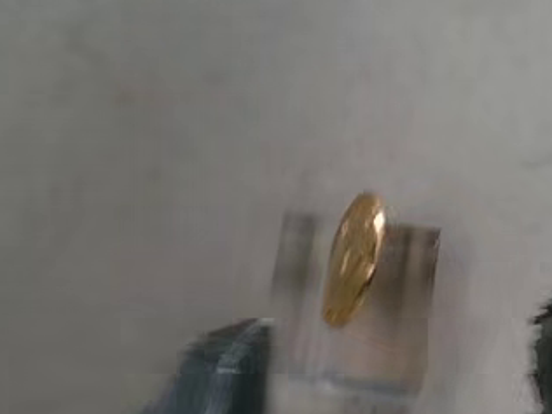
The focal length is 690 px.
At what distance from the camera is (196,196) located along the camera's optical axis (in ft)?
0.499

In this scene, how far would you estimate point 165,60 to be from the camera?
0.171m

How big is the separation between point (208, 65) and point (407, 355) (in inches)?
3.29

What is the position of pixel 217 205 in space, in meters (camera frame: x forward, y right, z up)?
(0.150, -0.012, 0.000)

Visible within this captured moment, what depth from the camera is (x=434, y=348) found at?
128mm

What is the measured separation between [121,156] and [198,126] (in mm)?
18

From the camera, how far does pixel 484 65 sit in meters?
0.162

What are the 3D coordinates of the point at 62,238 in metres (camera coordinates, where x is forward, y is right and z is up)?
(0.150, -0.045, -0.007)

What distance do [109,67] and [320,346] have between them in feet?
0.280

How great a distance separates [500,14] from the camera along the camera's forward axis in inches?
6.62

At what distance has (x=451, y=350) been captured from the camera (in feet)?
0.419

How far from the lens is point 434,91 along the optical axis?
0.159 meters

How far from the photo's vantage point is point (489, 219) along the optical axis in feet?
0.464

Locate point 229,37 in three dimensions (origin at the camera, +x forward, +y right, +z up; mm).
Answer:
(172, -11, 40)

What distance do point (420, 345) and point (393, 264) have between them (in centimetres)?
1.8

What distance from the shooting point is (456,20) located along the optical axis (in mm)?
169

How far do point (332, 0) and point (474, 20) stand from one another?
3.5 centimetres
